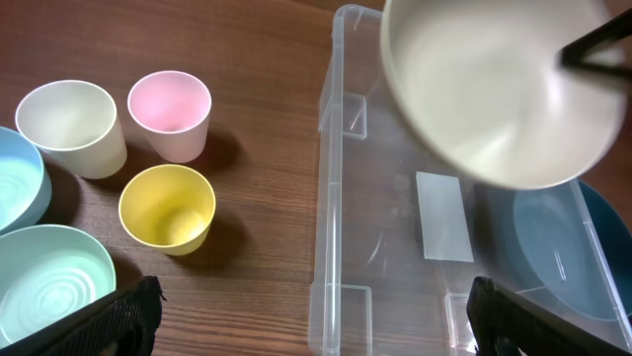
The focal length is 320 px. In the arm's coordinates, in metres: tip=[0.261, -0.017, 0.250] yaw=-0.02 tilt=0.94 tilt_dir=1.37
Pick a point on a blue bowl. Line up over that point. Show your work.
Blue bowl: at (25, 181)
Where the gripper would land: (252, 323)
Error right in the image ≈ -0.242 m
Error up in the image ≈ 0.125 m
Image right, in the arm's axes = (cos(yaw), sin(yaw)) = (cos(-0.02), sin(-0.02)) = (1.000, -0.020)
Image up, in the arm's axes = (-sin(yaw), cos(yaw)) = (0.020, 1.000)
Move = error right × image right + error up × image up = -0.242 × (1.000, -0.020) + 0.125 × (0.020, 1.000) = (-0.239, 0.130) m
Goal = tip + move = (0.261, -0.017) + (-0.239, 0.130) = (0.022, 0.113) m
Distance to move = √((-0.239)² + 0.130²) = 0.272 m
Lined up before moving (within 0.02 m)? 0.272 ≥ 0.02, so no
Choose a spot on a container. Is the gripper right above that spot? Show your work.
Container: at (420, 228)
Where the gripper would land: (252, 323)
Error right in the image ≈ 0.206 m
Error up in the image ≈ 0.118 m
Image right, in the arm's axes = (cos(yaw), sin(yaw)) = (cos(-0.02), sin(-0.02)) = (1.000, -0.020)
Image up, in the arm's axes = (-sin(yaw), cos(yaw)) = (0.020, 1.000)
Move = error right × image right + error up × image up = 0.206 × (1.000, -0.020) + 0.118 × (0.020, 1.000) = (0.208, 0.114) m
Goal = tip + move = (0.261, -0.017) + (0.208, 0.114) = (0.469, 0.097) m
Distance to move = √(0.208² + 0.114²) = 0.237 m
Lined up (within 0.02 m)? 0.237 ≥ 0.02, so no
